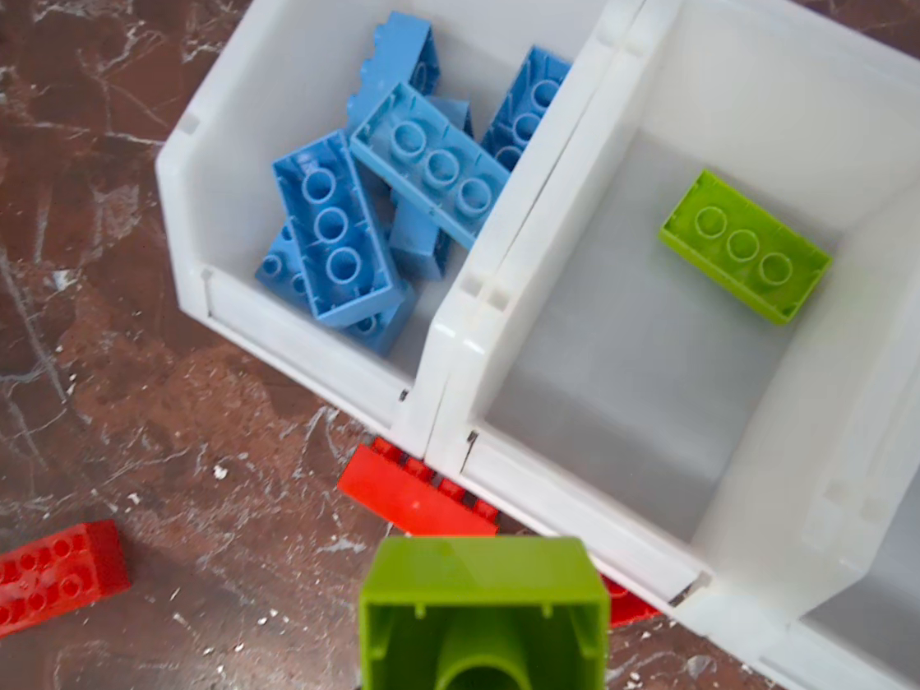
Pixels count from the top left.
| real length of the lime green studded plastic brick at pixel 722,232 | 2.5 inches |
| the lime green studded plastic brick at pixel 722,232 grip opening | 1.4 inches |
